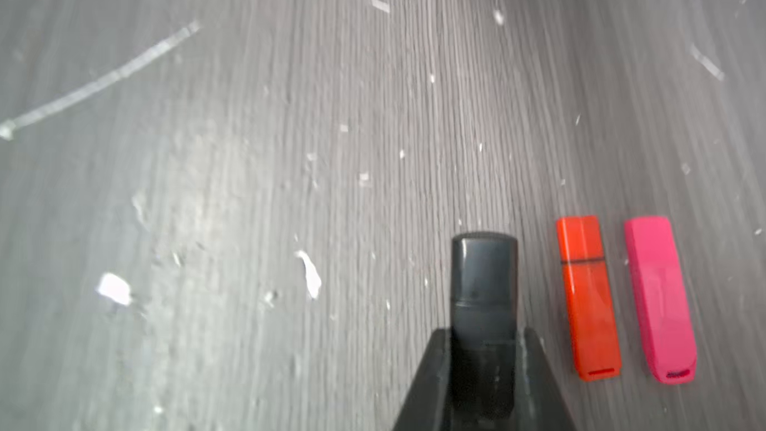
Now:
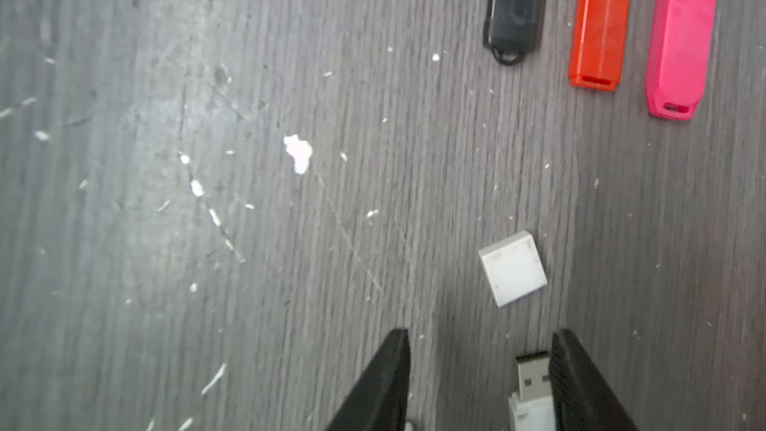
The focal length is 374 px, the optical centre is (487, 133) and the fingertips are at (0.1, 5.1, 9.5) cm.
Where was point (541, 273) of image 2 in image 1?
out of view
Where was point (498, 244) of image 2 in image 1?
out of view
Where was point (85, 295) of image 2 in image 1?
out of view
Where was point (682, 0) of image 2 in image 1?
[652, 273]
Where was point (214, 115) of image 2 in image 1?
out of view
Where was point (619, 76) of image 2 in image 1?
[620, 361]
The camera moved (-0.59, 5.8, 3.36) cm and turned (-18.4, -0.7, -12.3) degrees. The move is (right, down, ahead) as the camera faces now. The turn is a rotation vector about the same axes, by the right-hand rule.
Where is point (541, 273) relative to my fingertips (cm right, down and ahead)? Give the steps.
In image 1: out of view, so can't triangulate
Estimated depth ≈ 11.9 cm
Right of the camera ≈ 1.7 cm
Down from the camera ≈ 4.2 cm
Offset = (right, down, depth) - fingertips = (1.7, 4.2, 11.9) - (0.1, 5.1, 9.5) = (1.6, -0.9, 2.4) cm
Between the fingers? no
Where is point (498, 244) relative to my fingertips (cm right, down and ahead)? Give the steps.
In image 1: out of view, so can't triangulate
Estimated depth ≈ 12.1 cm
Right of the camera ≈ 0.3 cm
Down from the camera ≈ 3.4 cm
Offset = (right, down, depth) - fingertips = (0.3, 3.4, 12.1) - (0.1, 5.1, 9.5) = (0.2, -1.7, 2.6) cm
Between the fingers? no
